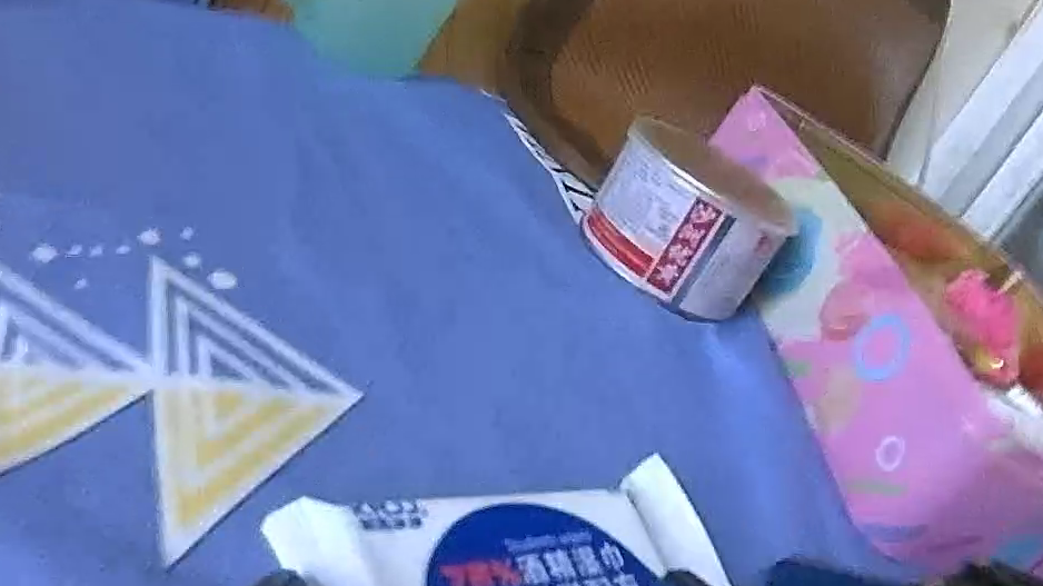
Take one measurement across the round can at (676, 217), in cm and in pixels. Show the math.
Physical span ≈ 7.9 cm
Edge pixels: (609, 172), (761, 275)
Span in the image = √((761 − 609)² + (275 − 172)²) = 184 px
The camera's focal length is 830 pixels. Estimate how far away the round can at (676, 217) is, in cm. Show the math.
Distance from the camera = focal length × physical span / span in the image = 830 × 7.9 / 184 = 35.6 cm
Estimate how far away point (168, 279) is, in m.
0.212
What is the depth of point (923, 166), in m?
0.734
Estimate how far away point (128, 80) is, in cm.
28.4
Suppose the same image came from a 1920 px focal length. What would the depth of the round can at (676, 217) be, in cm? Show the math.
Distance from the camera = focal length × physical span / span in the image = 1920 × 7.9 / 184 = 82.4 cm
